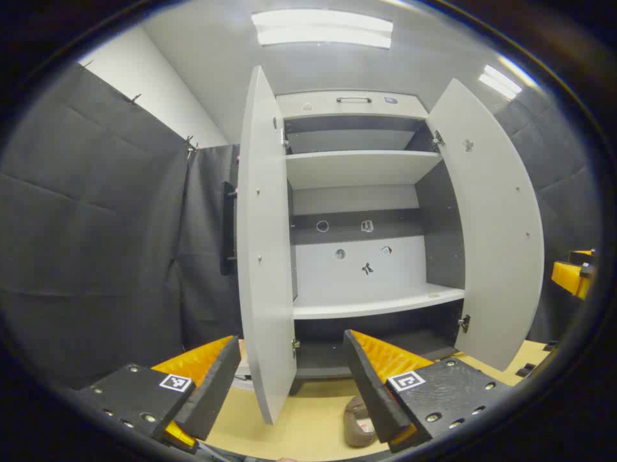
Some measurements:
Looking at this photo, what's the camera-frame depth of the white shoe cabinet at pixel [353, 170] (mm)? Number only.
654
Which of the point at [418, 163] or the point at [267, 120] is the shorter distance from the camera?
point at [267, 120]
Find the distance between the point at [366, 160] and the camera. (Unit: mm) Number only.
578
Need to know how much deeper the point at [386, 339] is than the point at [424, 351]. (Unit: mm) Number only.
147
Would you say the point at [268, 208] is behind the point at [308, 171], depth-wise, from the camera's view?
No
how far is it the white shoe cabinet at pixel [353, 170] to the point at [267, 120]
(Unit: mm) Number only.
387
